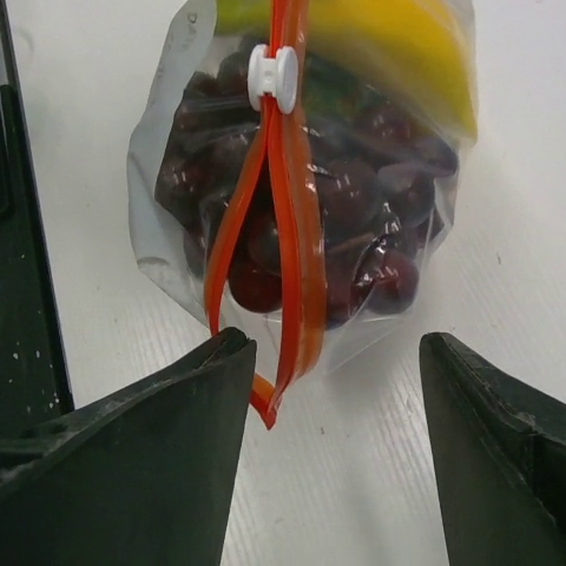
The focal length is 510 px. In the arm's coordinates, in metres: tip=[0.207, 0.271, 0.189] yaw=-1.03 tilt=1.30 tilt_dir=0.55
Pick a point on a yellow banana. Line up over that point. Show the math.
Yellow banana: at (396, 41)
Where the gripper would land: (334, 343)
Gap right in the image ~ 0.018 m
Gap up in the image ~ 0.085 m
Image right, in the arm's axes = (cos(yaw), sin(yaw)) = (cos(-1.03), sin(-1.03)) = (0.515, -0.857)
Image up, in the arm's axes = (-sin(yaw), cos(yaw)) = (0.857, 0.515)
Move = gap right * image right + gap up * image up = 0.018 * (0.515, -0.857) + 0.085 * (0.857, 0.515) = (0.082, 0.028) m
New position = tip + move = (0.207, 0.271) + (0.082, 0.028) = (0.289, 0.299) m
Distance to move = sqrt(0.082**2 + 0.028**2) = 0.087 m
Lined up to begin with (within 0.02 m)? 0.087 >= 0.02, so no
